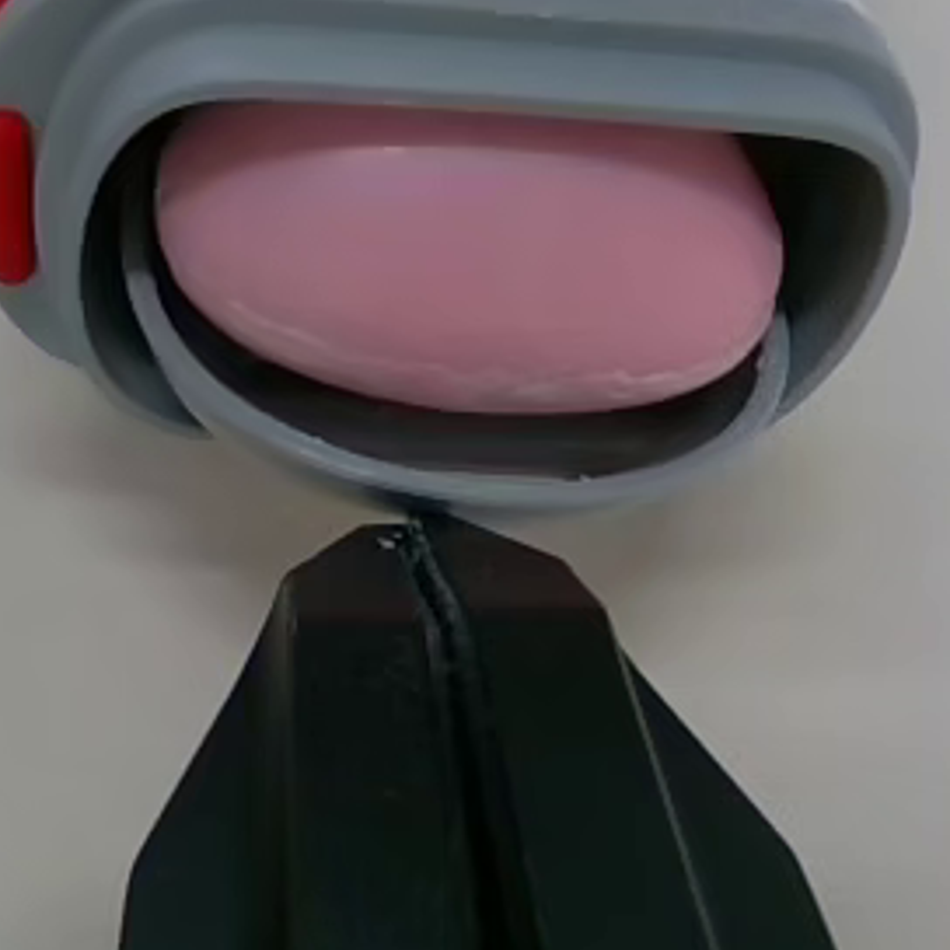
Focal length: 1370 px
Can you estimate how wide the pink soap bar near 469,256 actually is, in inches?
0.9in or so.
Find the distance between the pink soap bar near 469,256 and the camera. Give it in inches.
Looks like 3.9in.
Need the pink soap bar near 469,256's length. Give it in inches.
I'd put the pink soap bar near 469,256 at 1.9in.
